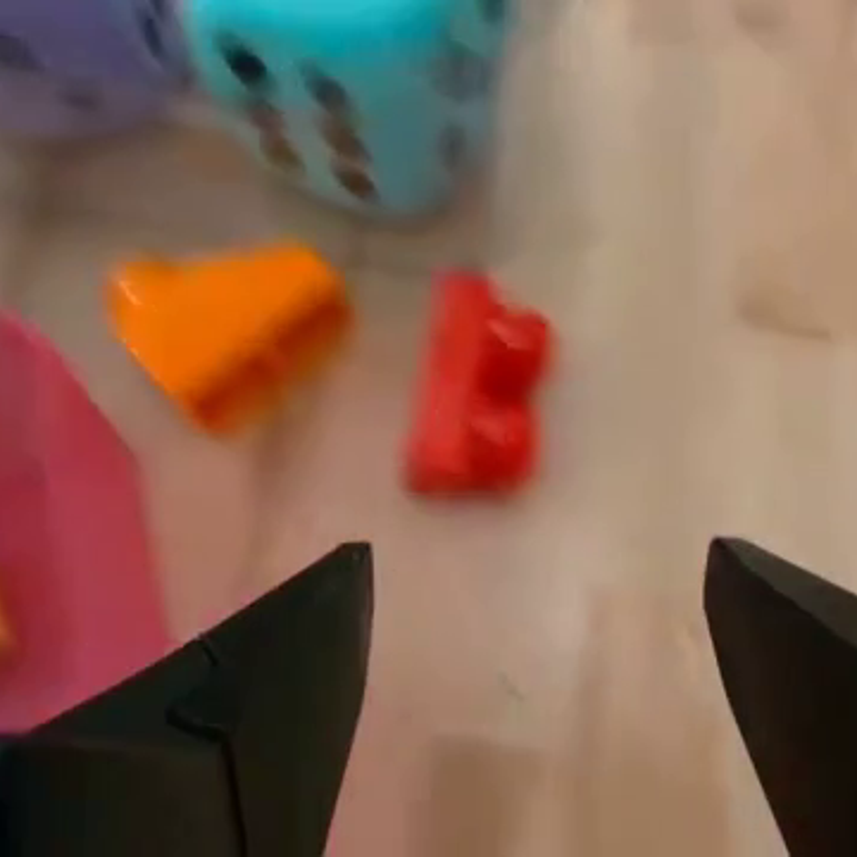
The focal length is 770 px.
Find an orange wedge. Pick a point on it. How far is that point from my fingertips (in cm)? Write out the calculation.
Where the fingertips would meet: at (546, 570), depth ≈ 11.0 cm
Orange wedge: at (224, 327), depth ≈ 23.5 cm
Forward = object depth - fingertip depth = 23.5 - 11.0 = 12.5 cm
Right of the fingertips ≈ -8.6 cm
Down from the fingertips ≈ -5.2 cm
Straight-line distance = √(forward² + right² + down²) = √(12.5² + (-8.6)² + (-5.2)²) = 16.0 cm
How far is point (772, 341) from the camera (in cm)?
25.8
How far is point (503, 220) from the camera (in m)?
0.279
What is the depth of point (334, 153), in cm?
24.1
